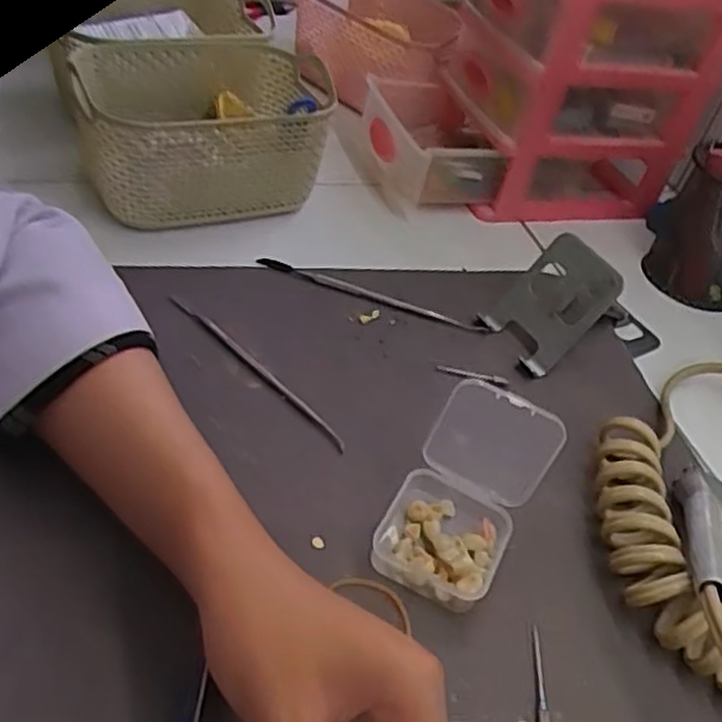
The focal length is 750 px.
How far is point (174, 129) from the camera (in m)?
0.491
